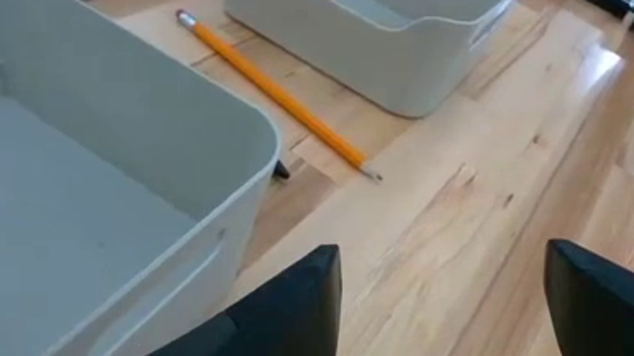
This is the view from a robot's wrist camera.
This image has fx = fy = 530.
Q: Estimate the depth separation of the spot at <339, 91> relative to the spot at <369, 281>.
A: 102 millimetres
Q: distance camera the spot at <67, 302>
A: 229 millimetres
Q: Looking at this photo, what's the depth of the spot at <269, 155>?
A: 203 millimetres
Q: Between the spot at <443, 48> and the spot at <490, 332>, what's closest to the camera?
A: the spot at <490, 332>
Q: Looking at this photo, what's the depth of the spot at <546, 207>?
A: 324 millimetres
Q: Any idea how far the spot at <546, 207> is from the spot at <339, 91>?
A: 157 millimetres
